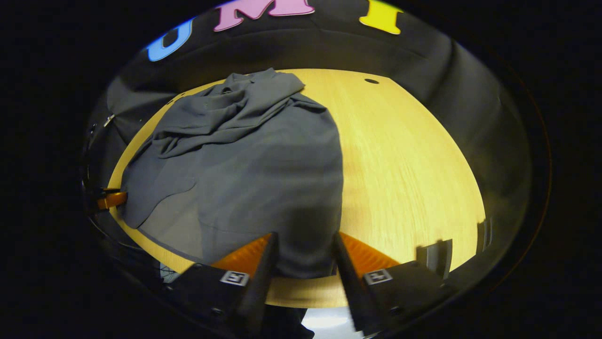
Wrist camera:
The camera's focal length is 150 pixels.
the spot at 388,115 depth from viewpoint - 0.27 metres
camera-to-spot at 251,255 distance - 0.09 metres
depth at the spot at 317,268 - 0.12 metres
the spot at 423,224 distance from viewpoint - 0.13 metres
